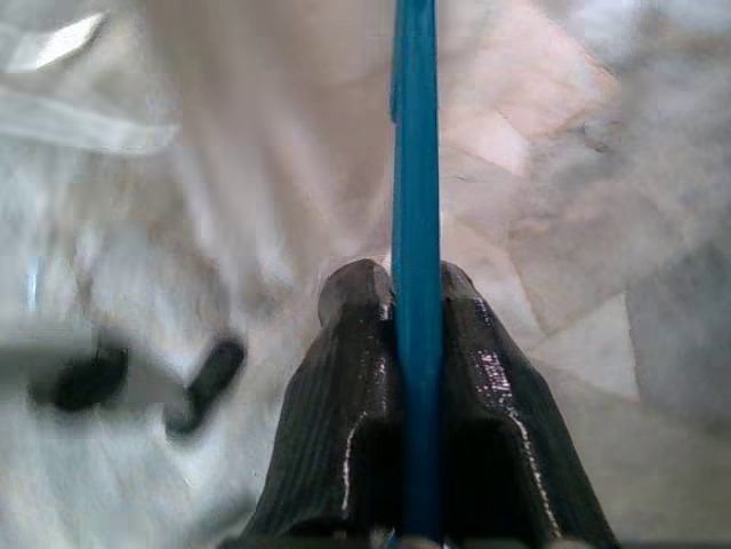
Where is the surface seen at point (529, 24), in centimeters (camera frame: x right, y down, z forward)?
(31.6, -48.3, 88.7)

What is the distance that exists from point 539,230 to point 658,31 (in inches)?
18.75

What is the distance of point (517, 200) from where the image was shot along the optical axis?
2.524 ft

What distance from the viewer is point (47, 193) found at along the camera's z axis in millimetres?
925

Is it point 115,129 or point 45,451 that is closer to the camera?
point 45,451

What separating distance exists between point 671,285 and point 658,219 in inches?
4.32

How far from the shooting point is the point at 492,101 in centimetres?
84.3

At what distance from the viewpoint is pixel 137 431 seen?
751mm

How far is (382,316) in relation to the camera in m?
0.072

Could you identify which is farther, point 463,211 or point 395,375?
point 463,211

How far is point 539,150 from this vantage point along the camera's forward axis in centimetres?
79.8

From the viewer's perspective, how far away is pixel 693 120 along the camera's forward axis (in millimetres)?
788

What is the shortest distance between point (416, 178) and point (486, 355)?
1.14 inches

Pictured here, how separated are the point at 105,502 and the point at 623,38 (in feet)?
3.953

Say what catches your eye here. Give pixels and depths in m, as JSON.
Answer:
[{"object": "blue bar", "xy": [414, 229], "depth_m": 0.071}]

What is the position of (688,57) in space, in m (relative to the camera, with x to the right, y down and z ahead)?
(0.584, -0.393, 0.833)

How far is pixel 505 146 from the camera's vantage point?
2.650ft

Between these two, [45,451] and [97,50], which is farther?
[97,50]
